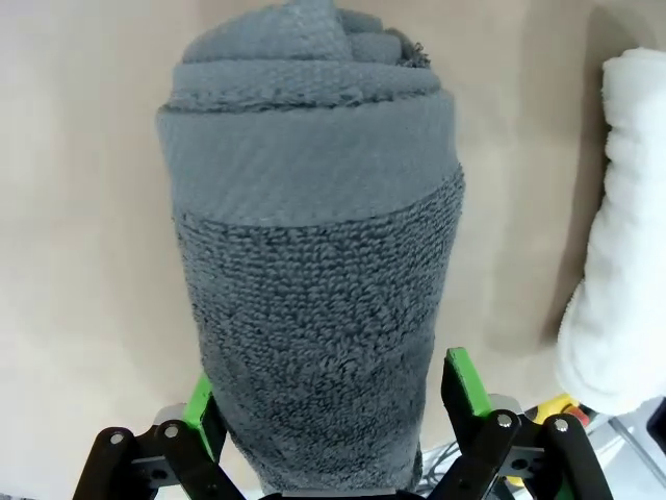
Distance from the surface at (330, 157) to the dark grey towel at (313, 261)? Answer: It comes to 2.1 cm.
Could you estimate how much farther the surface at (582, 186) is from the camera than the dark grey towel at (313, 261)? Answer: Around 10.7 cm, I think.
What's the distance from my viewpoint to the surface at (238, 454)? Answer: That's 20.7 cm.
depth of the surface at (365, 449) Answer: That's 10.1 cm.
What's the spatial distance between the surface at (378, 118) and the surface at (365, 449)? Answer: About 9.0 cm apart.
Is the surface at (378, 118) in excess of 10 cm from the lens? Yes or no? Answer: no
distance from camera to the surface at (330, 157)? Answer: It's roughly 6.5 cm from the lens.
